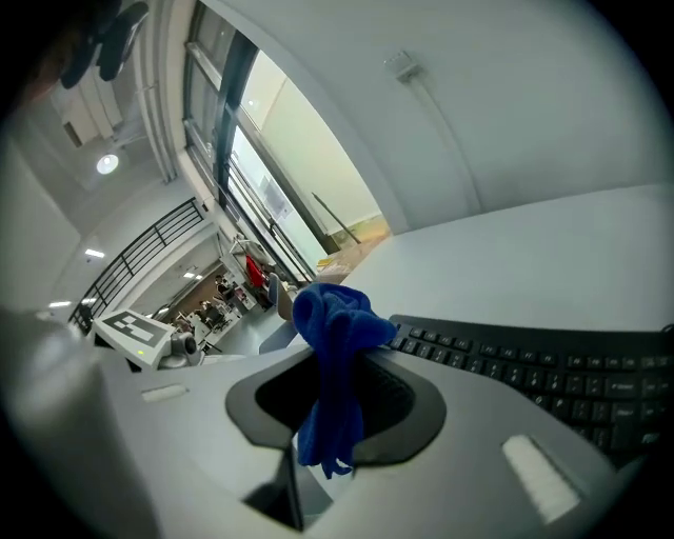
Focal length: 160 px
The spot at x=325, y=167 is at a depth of 42.6in.
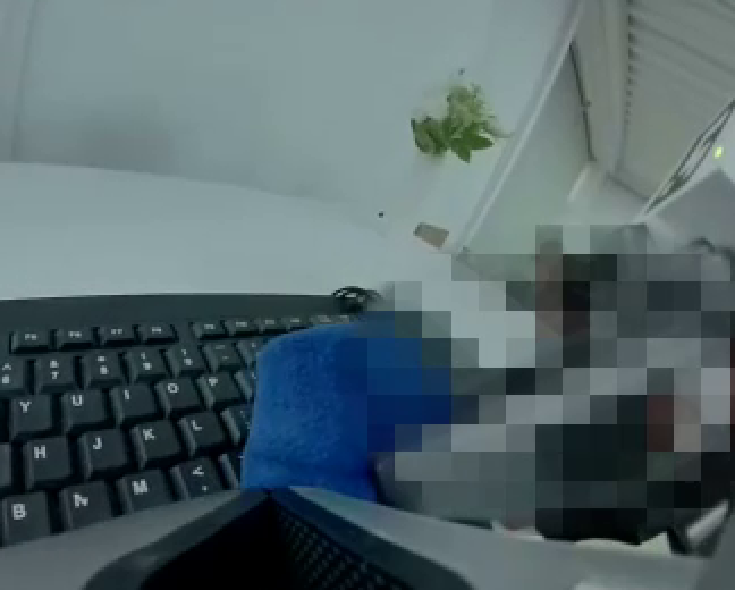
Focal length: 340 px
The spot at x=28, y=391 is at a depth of 3.1in.
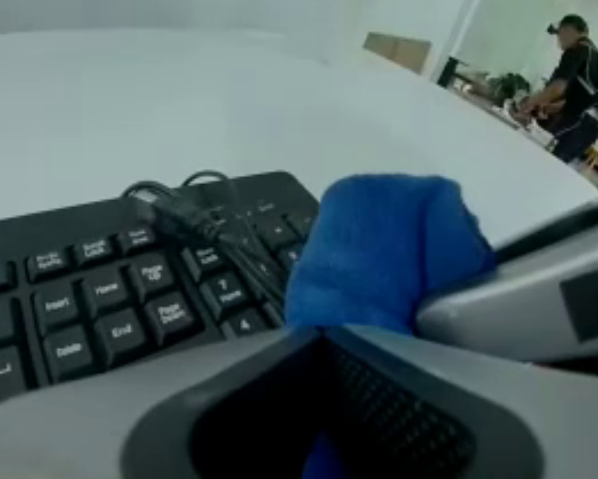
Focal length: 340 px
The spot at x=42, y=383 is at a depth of 4.0in.
